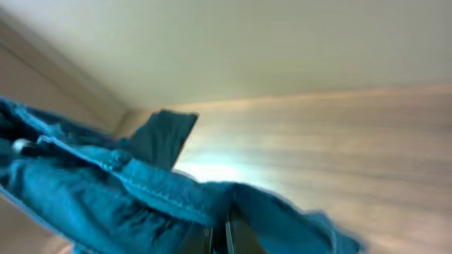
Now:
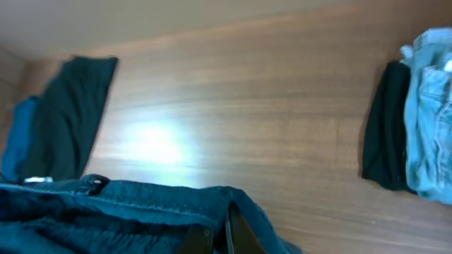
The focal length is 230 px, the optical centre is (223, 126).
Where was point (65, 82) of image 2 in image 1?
[151, 130]
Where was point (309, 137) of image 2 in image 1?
[400, 231]
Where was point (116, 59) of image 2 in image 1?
[196, 116]
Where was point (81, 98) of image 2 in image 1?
[160, 146]
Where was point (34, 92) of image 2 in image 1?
[126, 135]
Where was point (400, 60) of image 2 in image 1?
out of view
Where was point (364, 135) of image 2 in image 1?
out of view
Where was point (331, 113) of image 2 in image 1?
[432, 206]
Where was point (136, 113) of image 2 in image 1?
[204, 167]
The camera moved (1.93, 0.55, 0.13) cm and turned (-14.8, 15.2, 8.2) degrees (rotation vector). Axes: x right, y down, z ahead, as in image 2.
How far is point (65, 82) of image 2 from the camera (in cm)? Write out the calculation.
Match in image 1: (151, 130)
Lens distortion: small
Corrected for the turn = (151, 130) rotated by (14.8, -15.2, -8.2) degrees = (70, 83)
Parallax in x = 70 - 65 = 5 px, too small to triangulate
Depth by eye ≈ 73.0 cm
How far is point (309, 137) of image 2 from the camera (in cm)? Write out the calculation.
Match in image 1: (400, 231)
Lens distortion: small
Corrected for the turn = (400, 231) rotated by (14.8, -15.2, -8.2) degrees = (317, 139)
Parallax in x = 317 - 309 = 8 px, too small to triangulate
Depth by eye ≈ 47.3 cm
